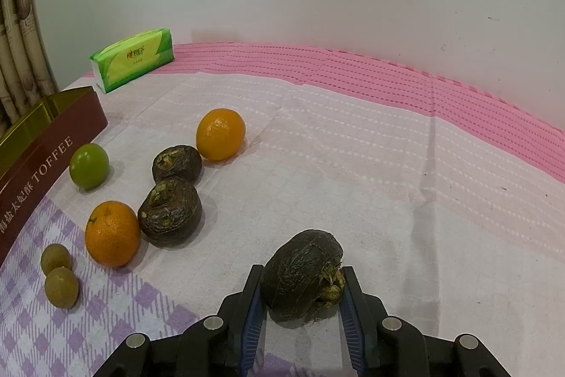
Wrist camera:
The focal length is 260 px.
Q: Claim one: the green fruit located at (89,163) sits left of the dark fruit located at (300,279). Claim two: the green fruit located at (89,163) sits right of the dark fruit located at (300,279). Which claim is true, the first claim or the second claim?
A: the first claim
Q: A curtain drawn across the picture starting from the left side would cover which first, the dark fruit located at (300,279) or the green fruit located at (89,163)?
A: the green fruit
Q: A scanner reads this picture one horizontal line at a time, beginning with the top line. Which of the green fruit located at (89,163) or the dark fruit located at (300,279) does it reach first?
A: the green fruit
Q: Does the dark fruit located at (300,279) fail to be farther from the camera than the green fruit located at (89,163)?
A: yes
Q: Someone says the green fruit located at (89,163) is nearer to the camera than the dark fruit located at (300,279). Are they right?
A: no
